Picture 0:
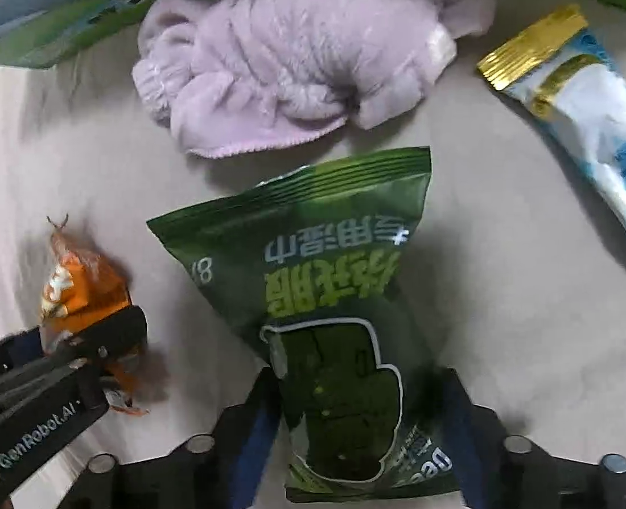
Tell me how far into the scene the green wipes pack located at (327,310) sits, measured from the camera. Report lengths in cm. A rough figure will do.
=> about 8 centimetres
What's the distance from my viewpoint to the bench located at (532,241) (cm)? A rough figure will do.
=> about 10 centimetres
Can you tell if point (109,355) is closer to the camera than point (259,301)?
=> no
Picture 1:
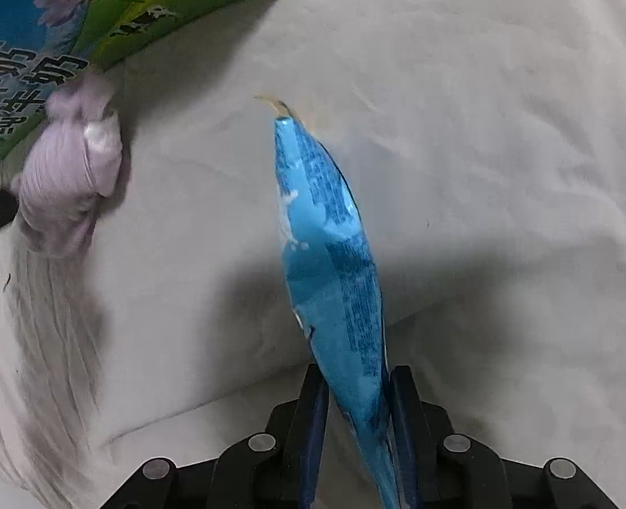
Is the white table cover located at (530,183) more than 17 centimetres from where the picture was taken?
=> no
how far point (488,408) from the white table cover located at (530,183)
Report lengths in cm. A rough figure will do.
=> about 10 centimetres
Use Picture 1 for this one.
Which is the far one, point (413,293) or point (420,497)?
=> point (413,293)
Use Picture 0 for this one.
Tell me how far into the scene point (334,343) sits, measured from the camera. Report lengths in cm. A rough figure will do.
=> about 8 centimetres
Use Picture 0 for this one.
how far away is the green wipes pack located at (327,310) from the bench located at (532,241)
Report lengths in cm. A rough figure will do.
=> about 7 centimetres
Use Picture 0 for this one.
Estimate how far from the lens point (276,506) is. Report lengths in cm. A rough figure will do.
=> about 11 centimetres
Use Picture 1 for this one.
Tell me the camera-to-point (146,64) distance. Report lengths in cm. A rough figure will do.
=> about 16 centimetres
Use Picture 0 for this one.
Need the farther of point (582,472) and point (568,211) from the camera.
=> point (568,211)
